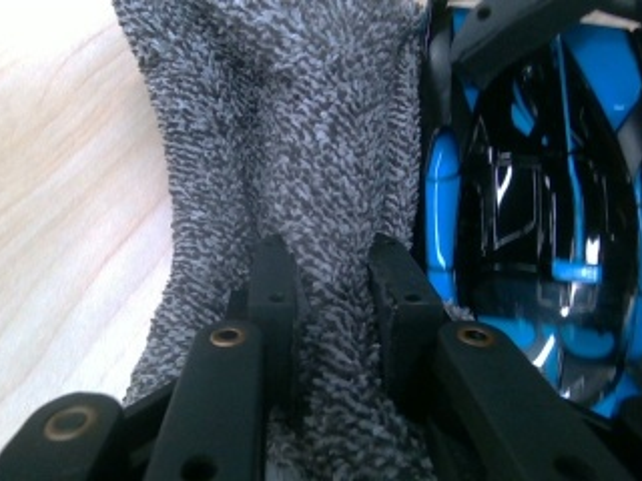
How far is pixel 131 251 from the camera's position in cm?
12.2

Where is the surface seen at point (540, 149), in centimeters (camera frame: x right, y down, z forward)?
(5.4, -2.3, 11.3)

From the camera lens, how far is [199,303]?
3.51 inches

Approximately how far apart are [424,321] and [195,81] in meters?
0.07

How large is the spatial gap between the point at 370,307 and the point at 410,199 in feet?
0.11

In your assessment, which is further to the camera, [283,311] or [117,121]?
[117,121]

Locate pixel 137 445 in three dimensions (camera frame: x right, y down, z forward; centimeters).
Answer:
(-2.6, 2.9, 5.9)

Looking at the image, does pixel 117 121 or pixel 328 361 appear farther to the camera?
pixel 117 121

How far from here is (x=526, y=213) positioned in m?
0.11

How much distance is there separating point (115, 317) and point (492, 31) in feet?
0.40

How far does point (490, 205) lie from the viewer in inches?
4.33

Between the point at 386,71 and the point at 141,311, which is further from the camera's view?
the point at 141,311

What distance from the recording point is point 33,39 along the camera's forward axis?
134mm

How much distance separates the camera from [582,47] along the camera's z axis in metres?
0.12

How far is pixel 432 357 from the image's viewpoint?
7.0 centimetres

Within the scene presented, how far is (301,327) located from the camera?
2.97 inches

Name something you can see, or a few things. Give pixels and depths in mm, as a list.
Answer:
- nubby grey terry cloth [291, 151]: 82 mm
